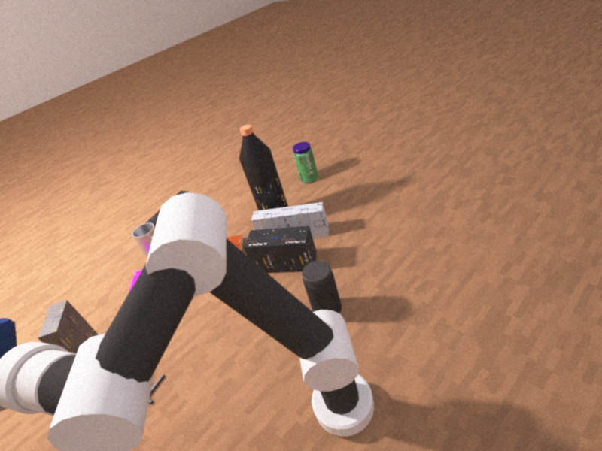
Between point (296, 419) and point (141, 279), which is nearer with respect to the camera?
point (141, 279)

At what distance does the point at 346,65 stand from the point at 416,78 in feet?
1.650

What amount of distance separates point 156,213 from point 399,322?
0.871 meters

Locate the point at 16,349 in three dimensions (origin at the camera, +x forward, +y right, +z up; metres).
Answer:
(0.460, -0.331, -0.144)

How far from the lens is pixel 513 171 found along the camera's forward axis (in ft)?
3.682

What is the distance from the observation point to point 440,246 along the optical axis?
96.3cm

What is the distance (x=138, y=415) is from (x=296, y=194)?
0.969 meters

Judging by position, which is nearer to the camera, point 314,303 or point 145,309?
point 145,309

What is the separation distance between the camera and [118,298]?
1092 millimetres

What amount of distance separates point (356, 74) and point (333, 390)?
1.758 m

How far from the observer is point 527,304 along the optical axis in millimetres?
786

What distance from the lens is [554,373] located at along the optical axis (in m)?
0.672

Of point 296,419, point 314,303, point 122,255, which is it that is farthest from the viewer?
point 122,255

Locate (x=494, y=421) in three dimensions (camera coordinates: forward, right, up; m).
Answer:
(0.637, 0.313, -0.316)

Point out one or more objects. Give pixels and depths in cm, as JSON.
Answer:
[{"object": "jar", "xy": [305, 162], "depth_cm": 126.7}, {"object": "bottle", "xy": [260, 171], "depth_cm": 104.4}, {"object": "box", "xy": [281, 249], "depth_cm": 96.4}]

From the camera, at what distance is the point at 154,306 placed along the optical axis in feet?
1.312

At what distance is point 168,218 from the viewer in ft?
1.394

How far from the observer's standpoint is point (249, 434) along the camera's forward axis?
28.06 inches
